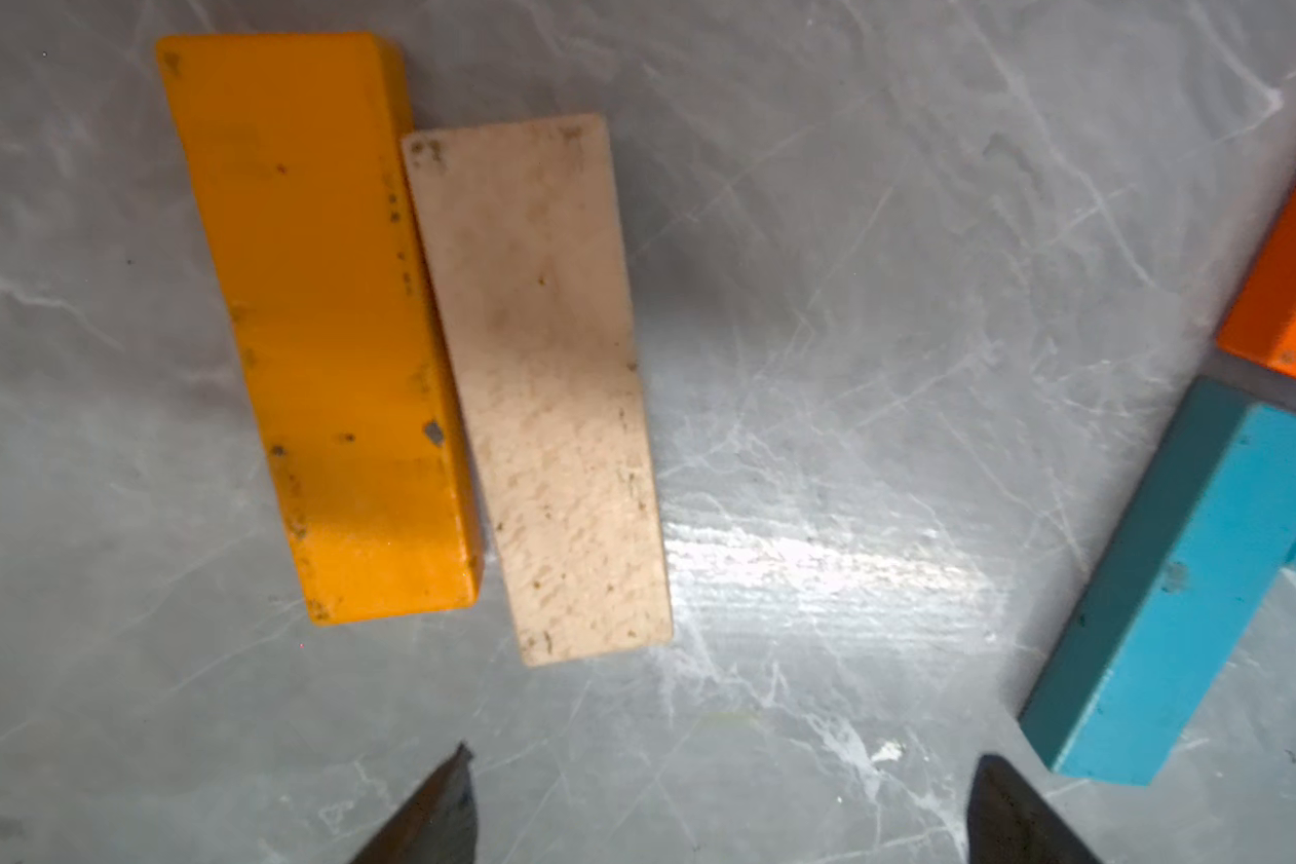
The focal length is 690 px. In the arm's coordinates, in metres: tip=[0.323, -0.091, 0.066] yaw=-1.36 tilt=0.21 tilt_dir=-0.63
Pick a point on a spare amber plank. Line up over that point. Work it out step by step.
Spare amber plank: pixel (319, 324)
Where the gripper would land: (688, 577)
Error right in the image ≈ -0.057 m
Error up in the image ≈ 0.055 m
Image right, in the arm's axes = (cos(yaw), sin(yaw)) = (cos(-1.36), sin(-1.36)) = (0.209, -0.978)
Image up, in the arm's axes = (-sin(yaw), cos(yaw)) = (0.978, 0.209)
Move = error right × image right + error up × image up = -0.057 × (0.209, -0.978) + 0.055 × (0.978, 0.209) = (0.042, 0.067) m
New position = tip + move = (0.323, -0.091) + (0.042, 0.067) = (0.365, -0.024) m
Distance to move = √(0.042² + 0.067²) = 0.079 m
Lined up before the move (within 0.02 m)? 0.079 ≥ 0.02, so no
